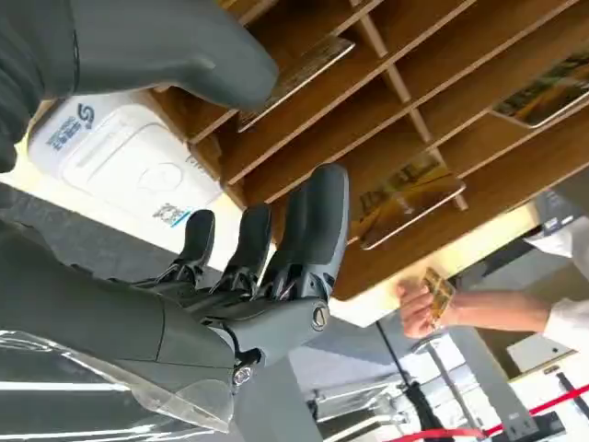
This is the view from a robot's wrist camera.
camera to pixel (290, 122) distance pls 0.204 meters.
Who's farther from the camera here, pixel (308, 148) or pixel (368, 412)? Pixel (368, 412).
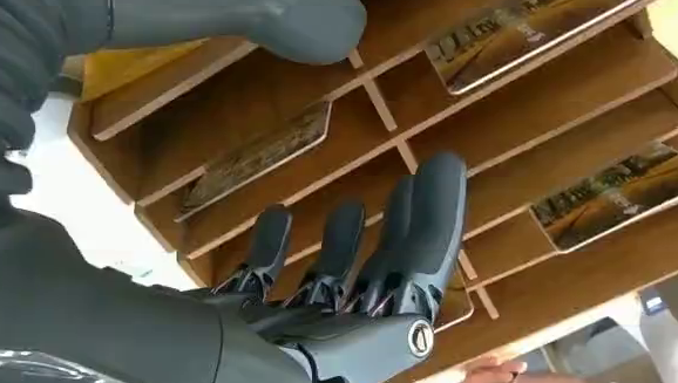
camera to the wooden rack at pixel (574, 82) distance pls 0.193 meters.
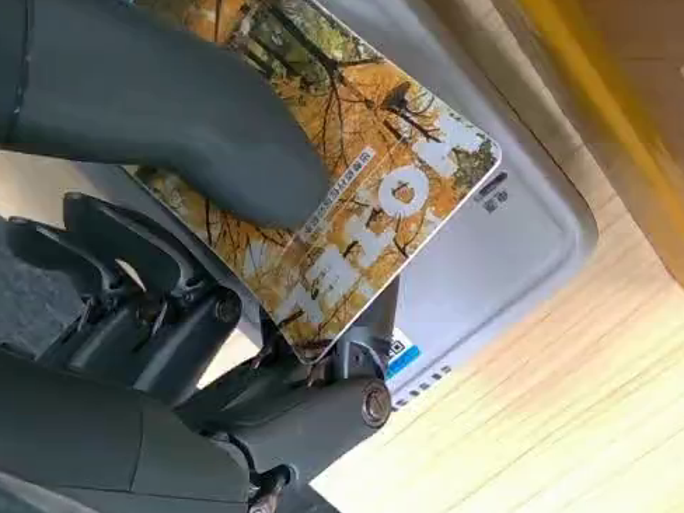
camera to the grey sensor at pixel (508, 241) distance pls 0.141 meters.
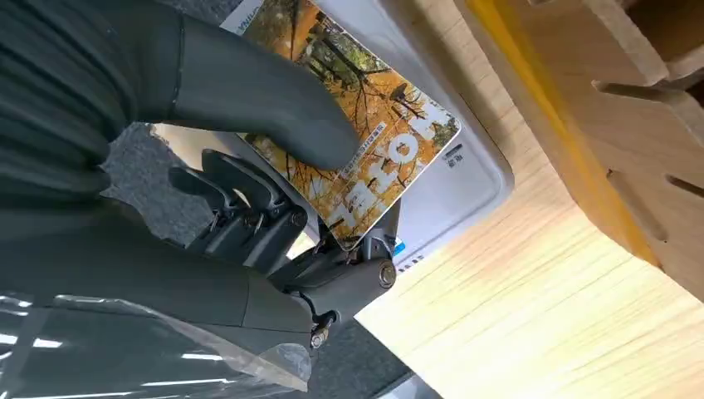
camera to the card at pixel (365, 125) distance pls 0.120 meters.
